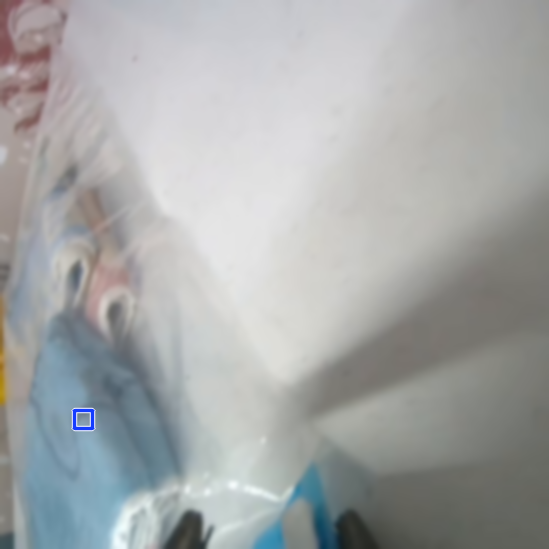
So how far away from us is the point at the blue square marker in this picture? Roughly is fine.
Approx. 17 centimeters
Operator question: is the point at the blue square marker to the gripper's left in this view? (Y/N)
Y
